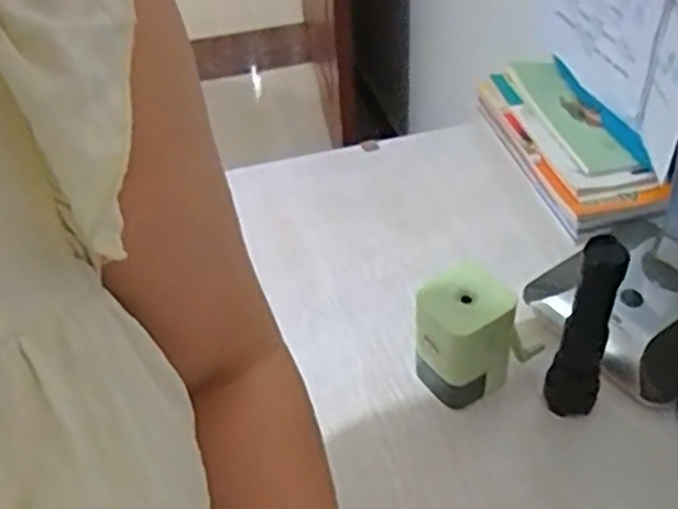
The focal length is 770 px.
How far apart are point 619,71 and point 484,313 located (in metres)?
0.363

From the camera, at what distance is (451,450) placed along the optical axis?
616mm

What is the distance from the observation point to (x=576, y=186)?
0.766 metres

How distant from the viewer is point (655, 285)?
26.69 inches

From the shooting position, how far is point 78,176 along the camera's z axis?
0.215 metres

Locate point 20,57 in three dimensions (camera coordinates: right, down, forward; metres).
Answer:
(-0.083, -0.051, 0.205)

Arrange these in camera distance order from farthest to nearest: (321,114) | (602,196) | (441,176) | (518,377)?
(321,114), (441,176), (602,196), (518,377)

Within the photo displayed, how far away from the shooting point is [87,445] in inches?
9.84

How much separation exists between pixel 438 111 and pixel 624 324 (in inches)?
44.13

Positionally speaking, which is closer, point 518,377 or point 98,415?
point 98,415

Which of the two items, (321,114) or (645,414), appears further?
(321,114)

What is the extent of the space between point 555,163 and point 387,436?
0.348 m

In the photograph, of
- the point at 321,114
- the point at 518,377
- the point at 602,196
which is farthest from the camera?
the point at 321,114

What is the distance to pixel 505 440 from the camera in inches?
24.35

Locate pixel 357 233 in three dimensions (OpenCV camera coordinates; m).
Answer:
(0.019, -0.022, 0.795)

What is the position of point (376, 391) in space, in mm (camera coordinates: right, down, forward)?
(33, 117, 657)

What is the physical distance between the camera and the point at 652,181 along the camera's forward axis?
29.58 inches

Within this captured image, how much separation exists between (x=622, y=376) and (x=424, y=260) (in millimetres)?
220

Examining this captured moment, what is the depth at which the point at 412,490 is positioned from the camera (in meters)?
0.593

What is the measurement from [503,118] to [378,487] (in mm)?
465

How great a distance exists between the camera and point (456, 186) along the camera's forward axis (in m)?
0.832

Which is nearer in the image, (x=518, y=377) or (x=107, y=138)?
(x=107, y=138)

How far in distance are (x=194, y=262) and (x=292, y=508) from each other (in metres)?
0.134
